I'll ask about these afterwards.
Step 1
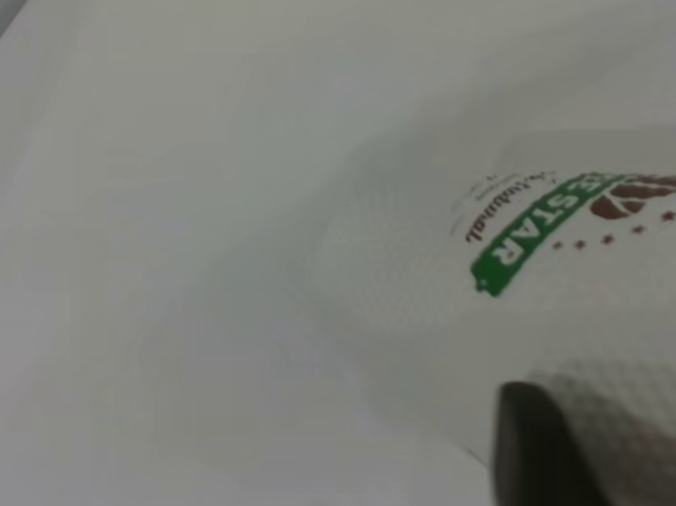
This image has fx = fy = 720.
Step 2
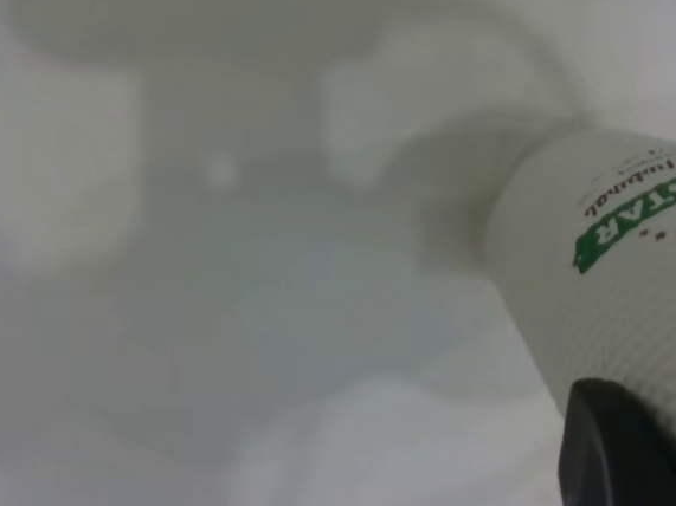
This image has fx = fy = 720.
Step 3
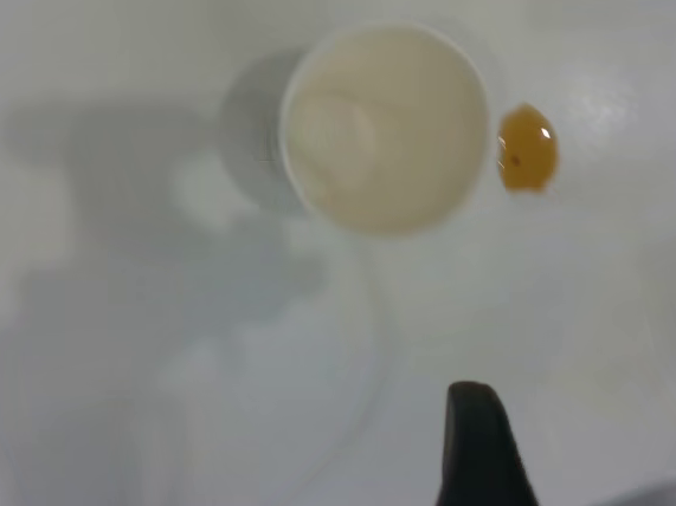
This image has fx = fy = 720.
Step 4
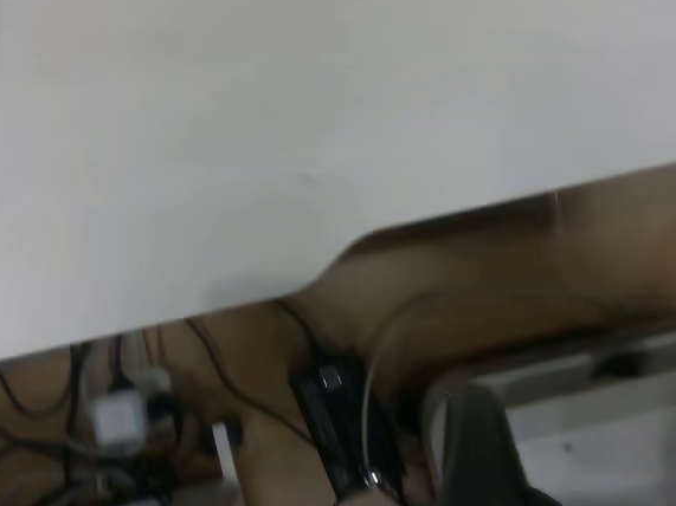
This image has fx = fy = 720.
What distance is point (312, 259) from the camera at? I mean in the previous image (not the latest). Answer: 41.0 cm.
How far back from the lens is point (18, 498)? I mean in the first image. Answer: 39.6 cm.
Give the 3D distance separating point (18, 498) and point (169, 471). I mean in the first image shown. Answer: 13.6 cm.
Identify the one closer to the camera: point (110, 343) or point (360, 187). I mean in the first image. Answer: Point (360, 187).
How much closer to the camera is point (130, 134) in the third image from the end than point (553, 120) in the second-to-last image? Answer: 24.0 cm.
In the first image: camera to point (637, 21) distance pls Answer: 19.4 cm.
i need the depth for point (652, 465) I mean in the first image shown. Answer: 10.1 cm.
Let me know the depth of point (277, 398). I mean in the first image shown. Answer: 27.1 cm.
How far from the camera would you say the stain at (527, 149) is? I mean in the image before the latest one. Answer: 43.4 cm.
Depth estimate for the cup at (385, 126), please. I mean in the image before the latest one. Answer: 36.4 cm.
